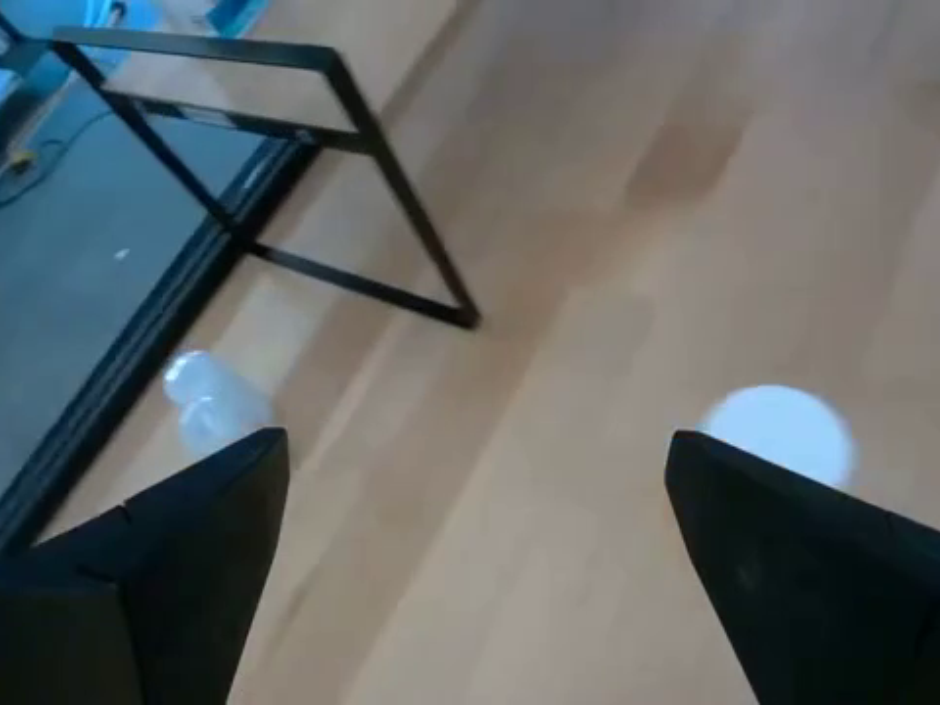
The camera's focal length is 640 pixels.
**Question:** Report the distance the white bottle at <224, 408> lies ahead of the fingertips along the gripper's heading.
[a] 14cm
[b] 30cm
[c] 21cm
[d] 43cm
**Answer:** [c]

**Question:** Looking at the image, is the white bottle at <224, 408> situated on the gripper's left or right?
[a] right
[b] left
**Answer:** [b]

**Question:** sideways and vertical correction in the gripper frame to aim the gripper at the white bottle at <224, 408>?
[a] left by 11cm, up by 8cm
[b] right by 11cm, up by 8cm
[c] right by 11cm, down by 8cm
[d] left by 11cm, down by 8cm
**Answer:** [d]

